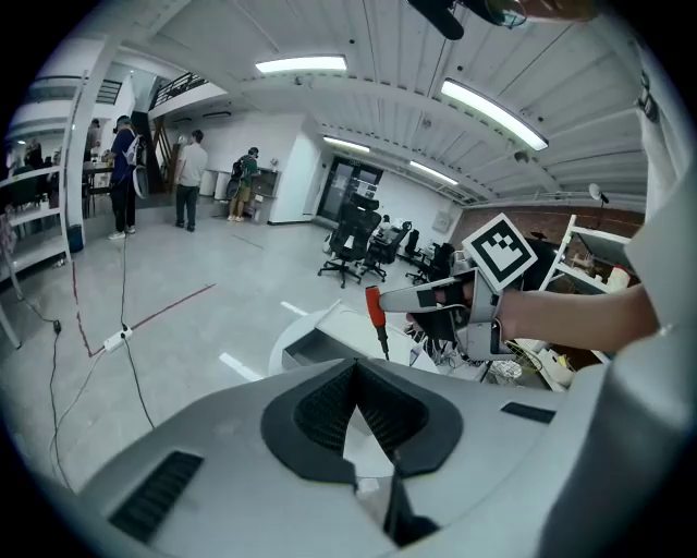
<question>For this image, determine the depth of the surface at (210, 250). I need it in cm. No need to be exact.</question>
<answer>173 centimetres</answer>
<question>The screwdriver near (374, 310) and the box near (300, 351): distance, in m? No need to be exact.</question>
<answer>0.23 metres</answer>
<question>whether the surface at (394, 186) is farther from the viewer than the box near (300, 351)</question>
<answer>yes</answer>
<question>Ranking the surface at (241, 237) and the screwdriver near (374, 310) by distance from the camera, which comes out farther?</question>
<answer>the surface at (241, 237)</answer>
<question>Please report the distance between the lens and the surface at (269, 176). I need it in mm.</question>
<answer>3114 millimetres</answer>
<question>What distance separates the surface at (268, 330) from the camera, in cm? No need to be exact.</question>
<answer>115 centimetres</answer>
